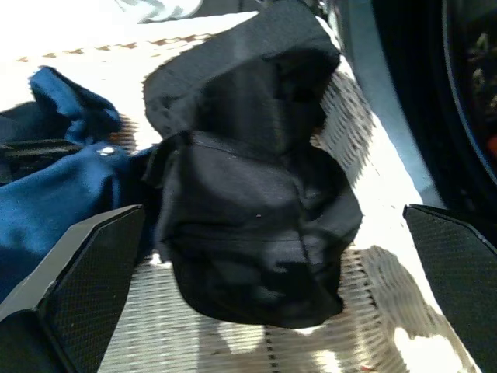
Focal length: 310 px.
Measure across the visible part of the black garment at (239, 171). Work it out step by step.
Physical span ≈ 13.7 cm
Edge pixels: (156, 184), (332, 158)
Span in pixels = √((332 − 156)² + (184 − 158)²) = 178 px
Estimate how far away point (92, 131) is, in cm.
25.4
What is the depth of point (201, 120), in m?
0.234
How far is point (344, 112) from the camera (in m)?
0.237
